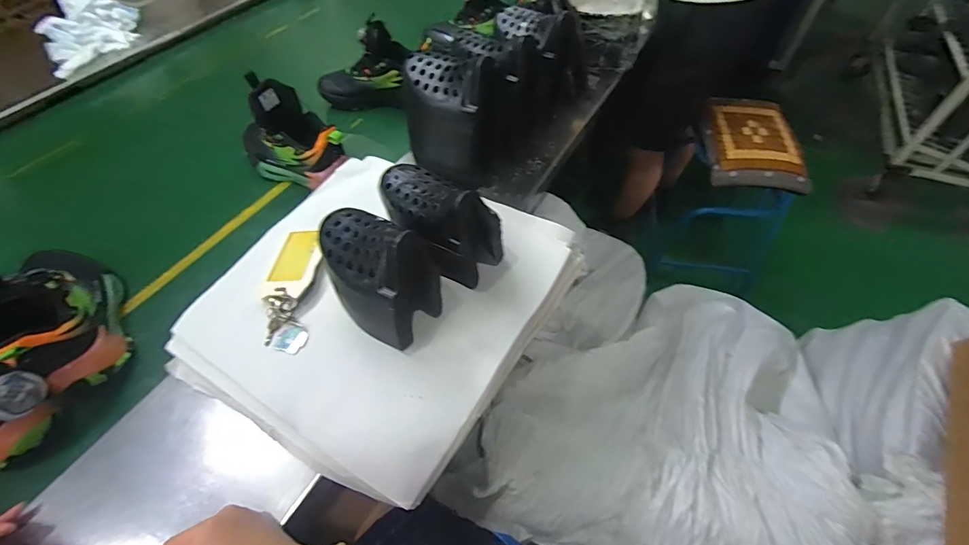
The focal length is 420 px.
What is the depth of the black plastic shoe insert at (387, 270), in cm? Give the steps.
Endpoints: (341, 208), (407, 348)
Physical span ≈ 17.0 cm
Span in pixels = √((407 − 341)² + (348 − 208)²) = 155 px
Distance from the camera = focal length × physical span / span in pixels = 420 × 17.0 / 155 = 46.1 cm
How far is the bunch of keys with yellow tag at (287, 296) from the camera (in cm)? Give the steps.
Endpoints: (299, 231), (279, 351)
Physical span ≈ 15.0 cm
Span in pixels = √((299 − 279)² + (351 − 231)²) = 122 px
Distance from the camera = focal length × physical span / span in pixels = 420 × 15.0 / 122 = 51.6 cm
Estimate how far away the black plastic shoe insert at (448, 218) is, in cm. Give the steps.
Endpoints: (397, 164), (494, 265)
Physical span ≈ 17.0 cm
Span in pixels = √((494 − 397)² + (265 − 164)²) = 140 px
Distance from the camera = focal length × physical span / span in pixels = 420 × 17.0 / 140 = 51.0 cm
